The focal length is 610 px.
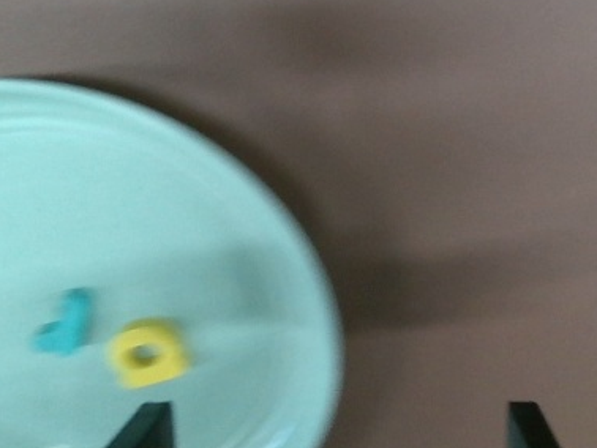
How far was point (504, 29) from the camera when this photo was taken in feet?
0.653

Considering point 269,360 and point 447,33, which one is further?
point 269,360

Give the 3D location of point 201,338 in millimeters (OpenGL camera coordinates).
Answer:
(-35, -43, -239)

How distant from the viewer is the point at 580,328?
9.56 inches

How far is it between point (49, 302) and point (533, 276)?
7.16 inches

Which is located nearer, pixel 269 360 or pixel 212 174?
pixel 212 174

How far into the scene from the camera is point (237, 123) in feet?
0.705

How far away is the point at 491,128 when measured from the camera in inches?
8.36

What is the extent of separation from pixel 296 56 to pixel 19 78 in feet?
0.299

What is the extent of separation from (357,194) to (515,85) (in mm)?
69

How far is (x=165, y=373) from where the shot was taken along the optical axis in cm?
24.3

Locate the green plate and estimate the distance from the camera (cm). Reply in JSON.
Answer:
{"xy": [267, 261], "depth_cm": 21.9}

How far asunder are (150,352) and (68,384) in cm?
3.4

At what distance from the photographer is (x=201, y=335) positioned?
9.40 inches

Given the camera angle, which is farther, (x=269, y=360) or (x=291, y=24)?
(x=269, y=360)

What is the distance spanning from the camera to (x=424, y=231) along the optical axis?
0.228 m

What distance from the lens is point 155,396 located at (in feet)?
0.822

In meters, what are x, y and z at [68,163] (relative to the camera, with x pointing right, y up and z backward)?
(-0.075, 0.021, -0.213)
